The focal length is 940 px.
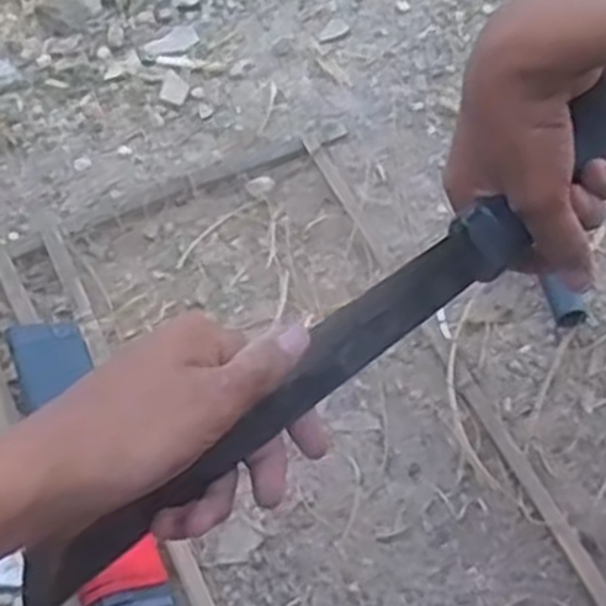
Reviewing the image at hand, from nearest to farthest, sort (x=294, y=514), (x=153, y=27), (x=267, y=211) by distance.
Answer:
(x=294, y=514) → (x=267, y=211) → (x=153, y=27)

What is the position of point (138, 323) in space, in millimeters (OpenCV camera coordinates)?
(-142, 17, 812)

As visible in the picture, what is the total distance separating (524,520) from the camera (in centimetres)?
71.5

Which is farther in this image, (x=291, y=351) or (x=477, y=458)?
(x=477, y=458)

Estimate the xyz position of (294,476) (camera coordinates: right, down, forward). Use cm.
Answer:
(-0.6, 13.2, 73.2)

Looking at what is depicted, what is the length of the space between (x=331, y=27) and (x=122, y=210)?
32.2cm

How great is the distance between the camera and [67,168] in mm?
907

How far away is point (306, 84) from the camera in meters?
0.95

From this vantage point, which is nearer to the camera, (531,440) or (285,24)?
(531,440)

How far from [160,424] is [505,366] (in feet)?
1.53

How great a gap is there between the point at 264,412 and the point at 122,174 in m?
0.51

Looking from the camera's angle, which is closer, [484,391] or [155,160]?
[484,391]

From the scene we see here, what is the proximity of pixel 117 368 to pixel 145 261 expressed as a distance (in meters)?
0.48

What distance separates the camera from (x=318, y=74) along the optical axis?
0.96 m

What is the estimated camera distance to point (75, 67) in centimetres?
96.5

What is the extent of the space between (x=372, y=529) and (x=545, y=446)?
0.15 meters

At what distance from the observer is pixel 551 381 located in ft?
2.52

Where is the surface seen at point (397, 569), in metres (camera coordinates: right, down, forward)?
(0.068, 0.192, 0.696)

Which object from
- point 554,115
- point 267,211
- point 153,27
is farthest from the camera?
point 153,27

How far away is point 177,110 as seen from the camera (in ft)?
3.09

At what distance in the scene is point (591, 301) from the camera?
2.616 ft

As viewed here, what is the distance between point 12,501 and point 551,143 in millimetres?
275

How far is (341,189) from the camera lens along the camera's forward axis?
0.87 metres
